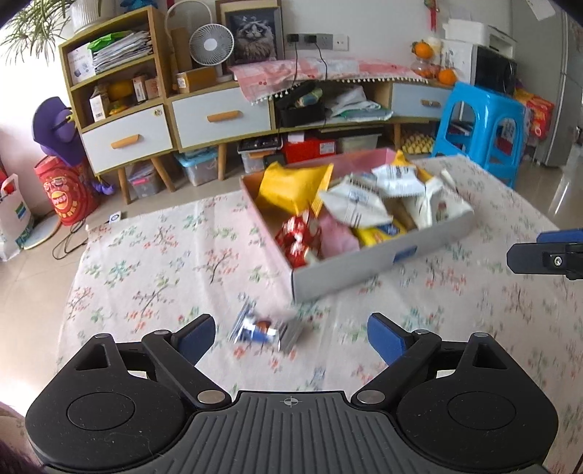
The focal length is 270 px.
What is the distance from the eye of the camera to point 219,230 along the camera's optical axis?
1.140ft

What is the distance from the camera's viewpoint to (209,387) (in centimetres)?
6.4

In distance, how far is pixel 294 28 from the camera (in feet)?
3.06

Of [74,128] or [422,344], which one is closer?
[422,344]

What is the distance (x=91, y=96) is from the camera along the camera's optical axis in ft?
2.29

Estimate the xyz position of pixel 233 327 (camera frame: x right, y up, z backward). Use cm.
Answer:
(-5.5, -7.0, -24.2)

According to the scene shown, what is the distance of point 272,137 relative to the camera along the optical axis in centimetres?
105.4

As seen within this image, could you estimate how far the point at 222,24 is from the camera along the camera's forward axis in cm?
82.4

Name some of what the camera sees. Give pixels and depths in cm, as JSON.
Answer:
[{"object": "shallow cardboard box", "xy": [349, 269], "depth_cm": 24.7}, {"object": "blue plastic stool", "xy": [480, 123], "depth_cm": 80.7}]

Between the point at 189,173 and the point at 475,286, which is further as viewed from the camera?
the point at 189,173

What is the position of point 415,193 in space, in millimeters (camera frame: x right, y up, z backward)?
(138, 66, -281)

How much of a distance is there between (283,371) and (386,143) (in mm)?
1329

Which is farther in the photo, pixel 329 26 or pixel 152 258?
pixel 329 26

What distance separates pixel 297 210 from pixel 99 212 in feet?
3.83

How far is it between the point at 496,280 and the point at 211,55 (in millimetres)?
1124

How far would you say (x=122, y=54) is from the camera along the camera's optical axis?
61.5 centimetres

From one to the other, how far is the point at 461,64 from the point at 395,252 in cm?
143.1

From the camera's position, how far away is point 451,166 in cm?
46.9
